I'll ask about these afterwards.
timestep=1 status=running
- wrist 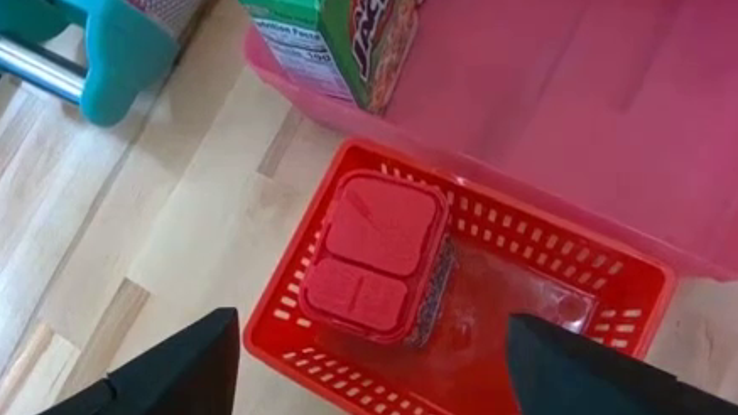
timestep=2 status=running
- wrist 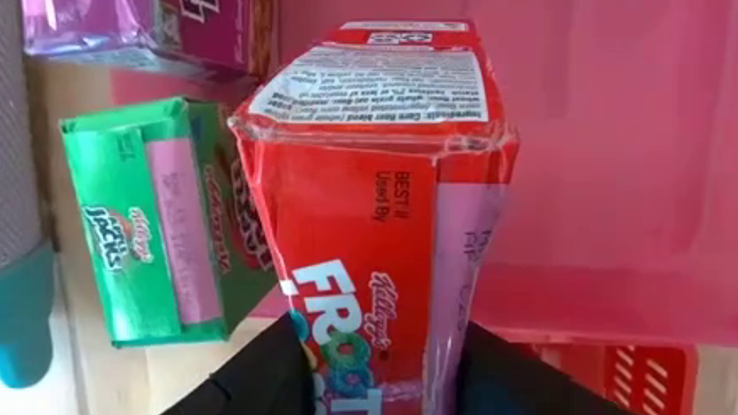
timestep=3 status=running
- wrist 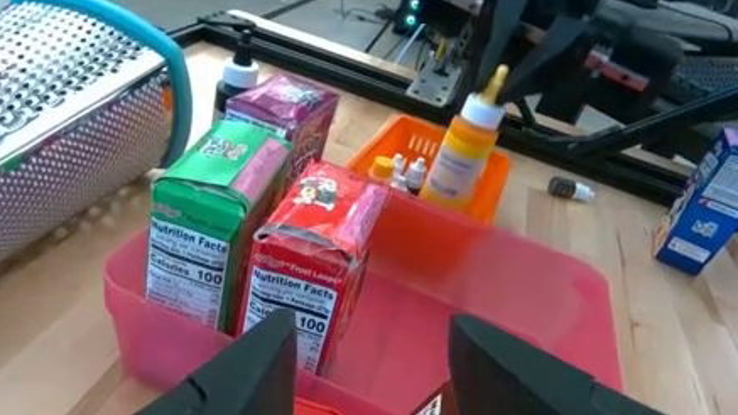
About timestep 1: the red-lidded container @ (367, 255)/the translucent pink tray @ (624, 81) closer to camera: The red-lidded container
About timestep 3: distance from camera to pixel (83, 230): 35.6cm
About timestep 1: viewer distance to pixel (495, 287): 28.6cm
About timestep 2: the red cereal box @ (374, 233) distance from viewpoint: 7.6cm
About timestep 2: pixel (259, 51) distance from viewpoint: 22.9cm
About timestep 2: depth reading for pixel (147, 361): 30.2cm
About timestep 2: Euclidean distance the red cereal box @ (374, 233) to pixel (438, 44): 5.6cm
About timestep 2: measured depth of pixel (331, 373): 8.4cm
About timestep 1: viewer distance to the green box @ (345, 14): 23.3cm
